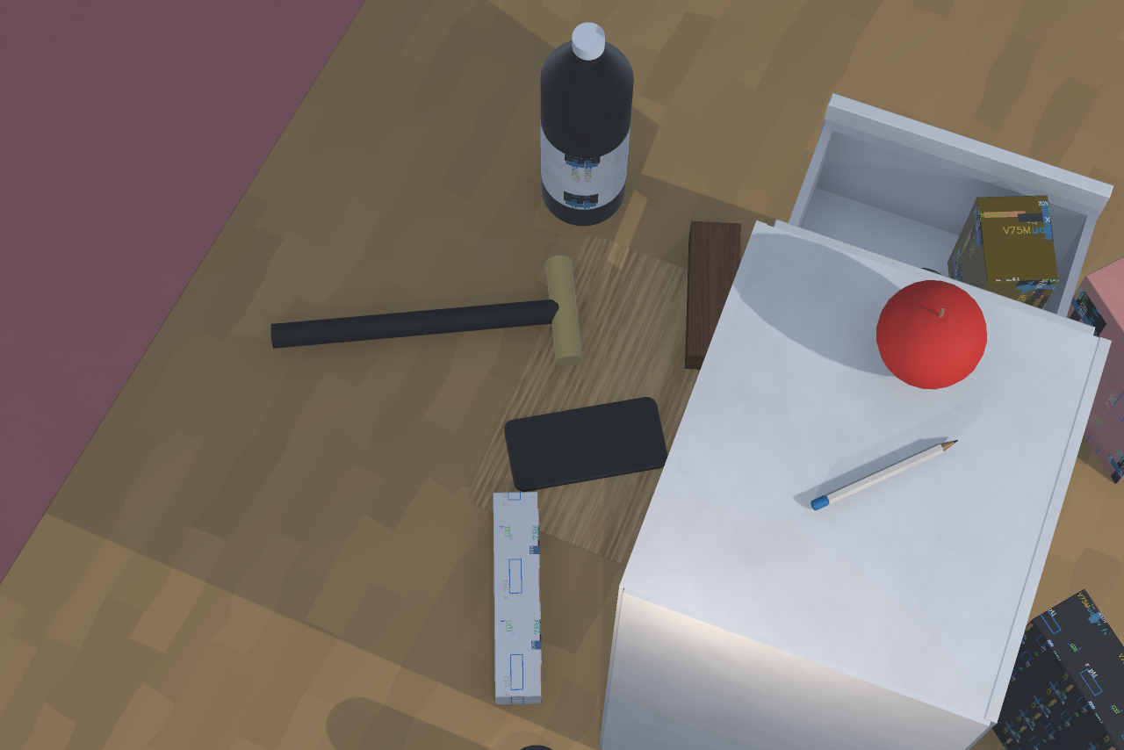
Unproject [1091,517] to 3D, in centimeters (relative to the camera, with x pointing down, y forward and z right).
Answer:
(14.1, 201.1, 52.2)

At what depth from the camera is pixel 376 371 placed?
6.760ft

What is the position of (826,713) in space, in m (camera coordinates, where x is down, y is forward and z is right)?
(0.243, 1.467, 0.190)

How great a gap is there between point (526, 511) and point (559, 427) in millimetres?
105

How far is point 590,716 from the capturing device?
6.360 feet

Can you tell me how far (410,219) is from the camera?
6.957 feet

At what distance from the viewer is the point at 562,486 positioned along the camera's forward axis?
2.018 m

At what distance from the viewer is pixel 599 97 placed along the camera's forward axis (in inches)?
74.26

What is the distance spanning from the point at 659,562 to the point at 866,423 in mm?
175

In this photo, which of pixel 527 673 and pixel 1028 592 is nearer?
pixel 1028 592

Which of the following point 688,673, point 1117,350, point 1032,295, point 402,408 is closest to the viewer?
point 688,673

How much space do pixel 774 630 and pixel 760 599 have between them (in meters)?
0.022

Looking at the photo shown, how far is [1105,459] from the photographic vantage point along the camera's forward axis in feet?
6.617

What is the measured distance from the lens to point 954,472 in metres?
1.399

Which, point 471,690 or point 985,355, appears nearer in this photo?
point 985,355

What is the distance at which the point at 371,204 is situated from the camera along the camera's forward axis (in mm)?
2126

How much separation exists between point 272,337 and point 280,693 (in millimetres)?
356
